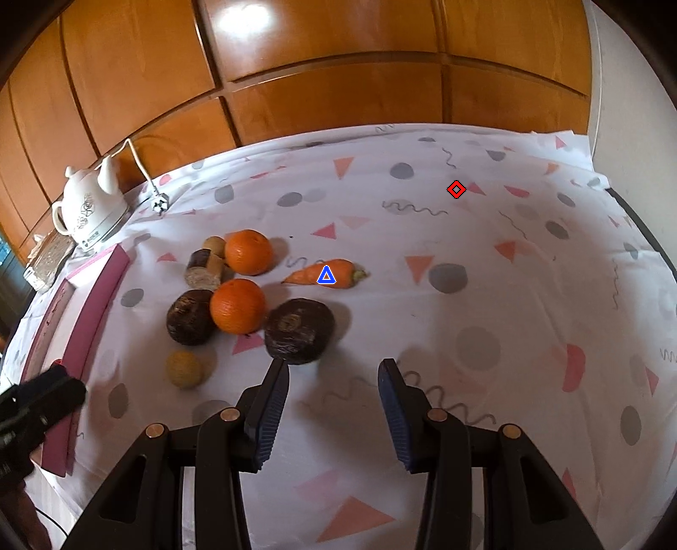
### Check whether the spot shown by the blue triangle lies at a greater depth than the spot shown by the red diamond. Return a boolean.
False

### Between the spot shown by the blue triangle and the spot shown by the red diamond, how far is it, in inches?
That's roughly 7.4 inches.

